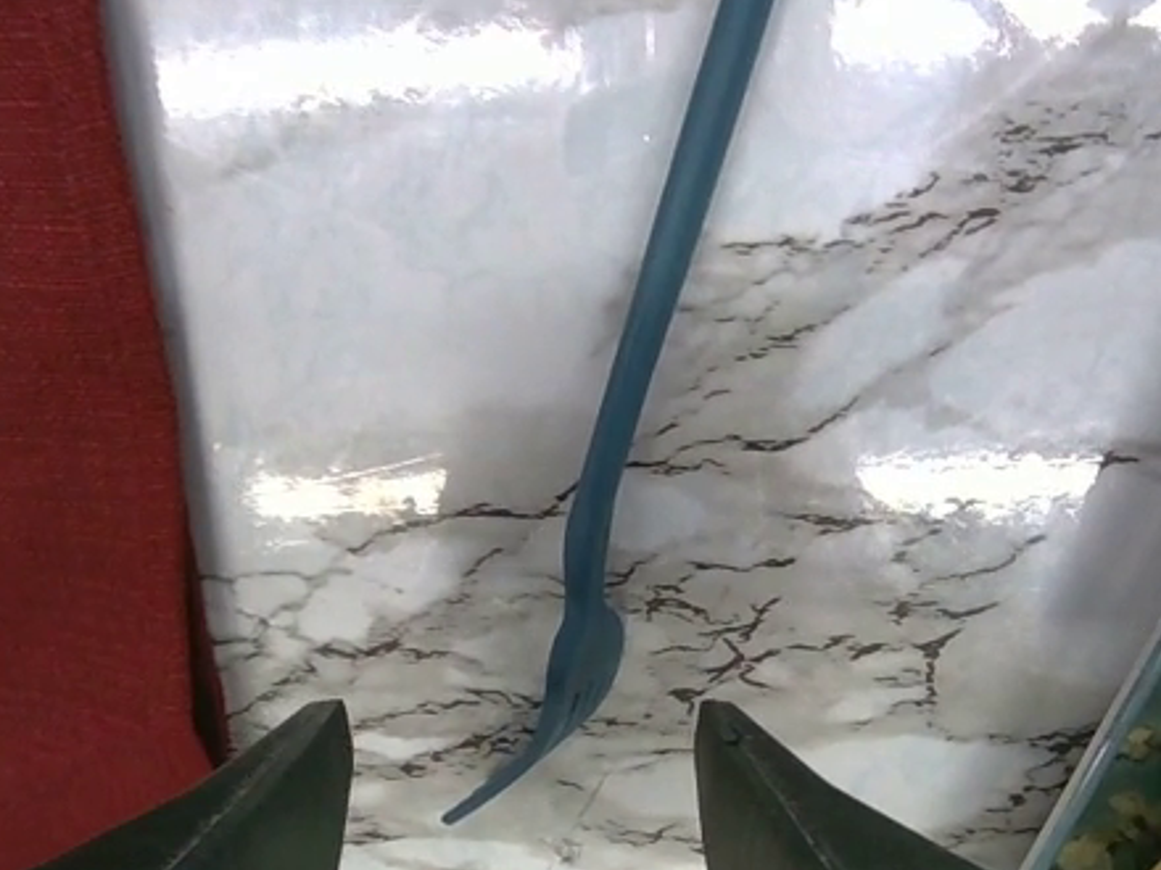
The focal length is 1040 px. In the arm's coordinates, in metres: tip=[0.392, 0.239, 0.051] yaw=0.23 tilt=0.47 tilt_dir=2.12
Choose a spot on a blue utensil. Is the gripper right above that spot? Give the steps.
Blue utensil: at (587, 652)
Spot straight below the gripper: (554, 630)
Gap right in the picture ≈ 0.006 m
Gap up in the picture ≈ -0.004 m
Picture right, in the arm's axes = (cos(yaw), sin(yaw)) = (cos(0.23), sin(0.23)) = (0.974, 0.228)
Picture up, in the arm's axes = (-sin(yaw), cos(yaw)) = (-0.228, 0.974)
Move = gap right × picture right + gap up × picture up = 0.006 × (0.974, 0.228) + (-0.004) × (-0.228, 0.974) = (0.007, -0.003) m
Goal = tip + move = (0.392, 0.239) + (0.007, -0.003) = (0.399, 0.236) m
Length of the move = √(0.007² + (-0.003)²) = 0.008 m
Lined up (within 0.02 m)? 0.008 < 0.02, so yes
